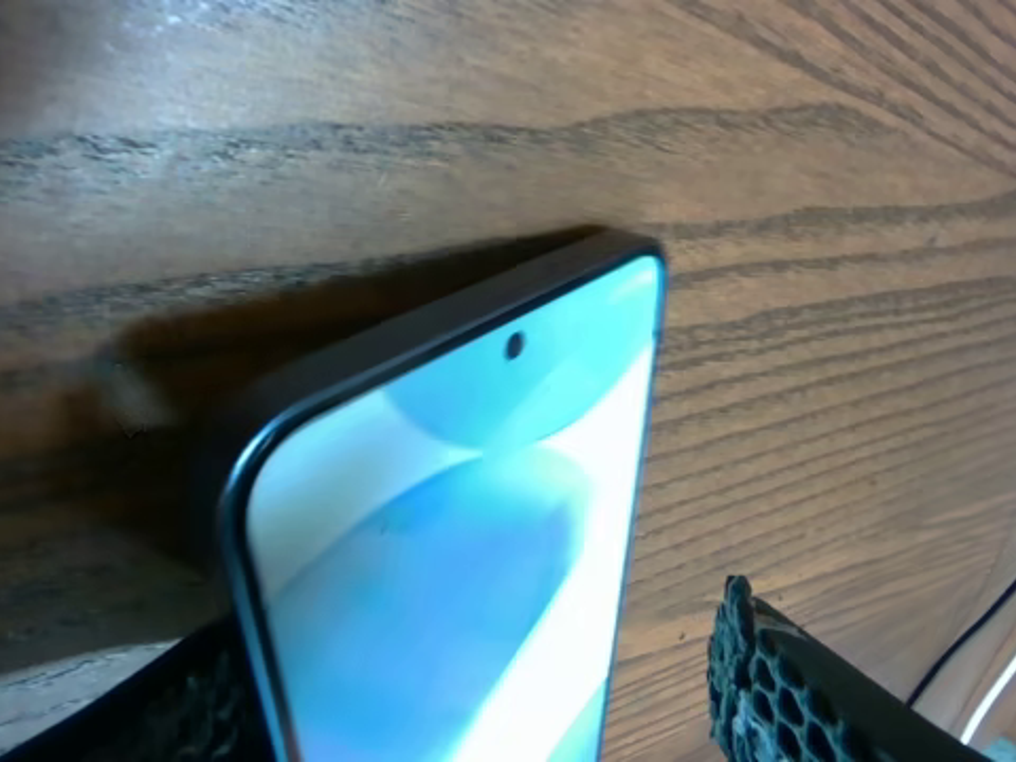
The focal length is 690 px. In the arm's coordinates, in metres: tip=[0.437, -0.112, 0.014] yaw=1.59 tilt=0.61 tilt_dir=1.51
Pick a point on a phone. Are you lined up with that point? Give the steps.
Phone: at (424, 458)
Going straight down, the gripper lands at: (487, 597)
Error right in the picture ~ -0.008 m
Error up in the picture ~ 0.028 m
Picture right, in the arm's axes = (cos(yaw), sin(yaw)) = (cos(1.59), sin(1.59)) = (-0.019, 1.000)
Picture up, in the arm's axes = (-sin(yaw), cos(yaw)) = (-1.000, -0.019)
Move = error right * picture right + error up * picture up = -0.008 * (-0.019, 1.000) + 0.028 * (-1.000, -0.019) = (-0.028, -0.009) m
New position = tip + move = (0.437, -0.112) + (-0.028, -0.009) = (0.409, -0.121) m
Distance to move = sqrt((-0.028)**2 + (-0.009)**2) = 0.029 m
Lined up (within 0.02 m)? 0.029 >= 0.02, so no
